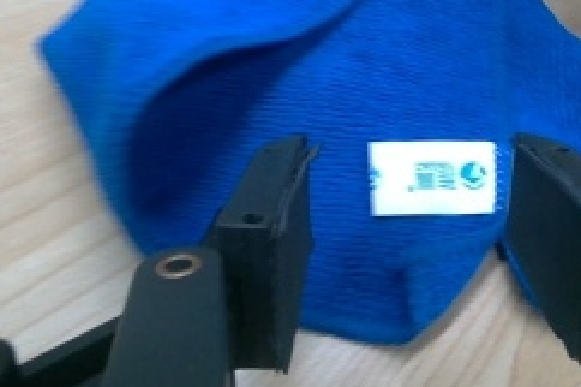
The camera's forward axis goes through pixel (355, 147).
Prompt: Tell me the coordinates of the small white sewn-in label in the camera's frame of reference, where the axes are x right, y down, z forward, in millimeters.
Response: (20, 8, 141)

